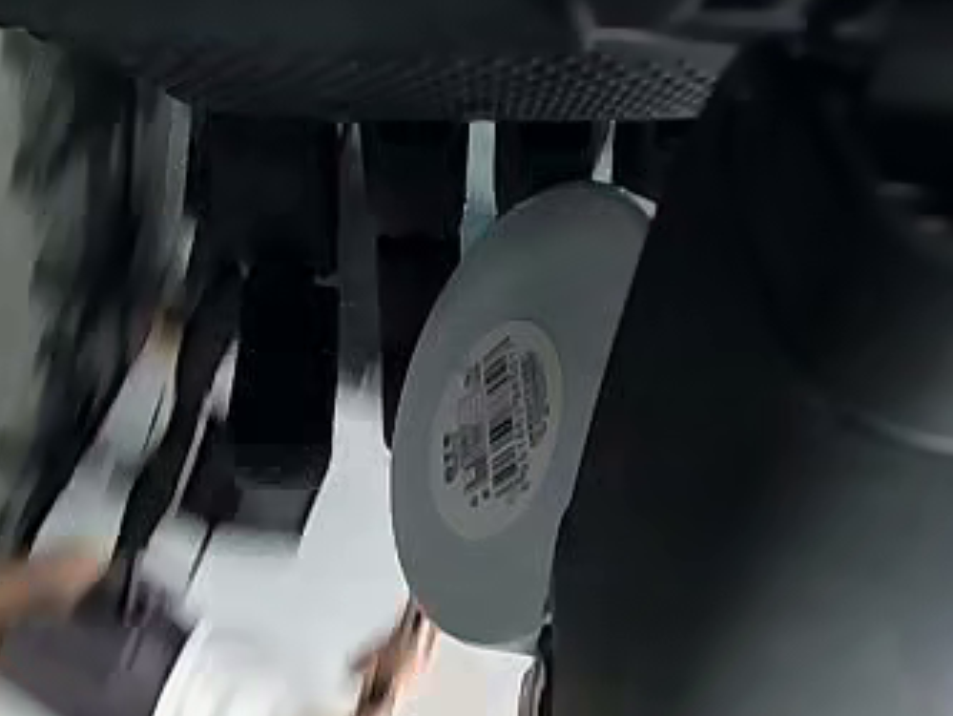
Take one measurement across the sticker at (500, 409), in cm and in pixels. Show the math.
True size ≈ 2.7 cm
Edges: (471, 539), (519, 324)
Size in the image = √((519 - 471)² + (539 - 324)²) = 220 px
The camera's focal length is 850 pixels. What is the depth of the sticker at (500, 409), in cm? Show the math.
Distance = focal length · true size / size in the image = 850 · 2.7 / 220 = 10.4 cm
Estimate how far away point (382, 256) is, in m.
0.136
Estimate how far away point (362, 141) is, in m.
0.124
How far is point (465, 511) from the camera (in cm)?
10.5
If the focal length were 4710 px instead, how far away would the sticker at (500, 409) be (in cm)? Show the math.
Distance = focal length · true size / size in the image = 4710 · 2.7 / 220 = 57.8 cm
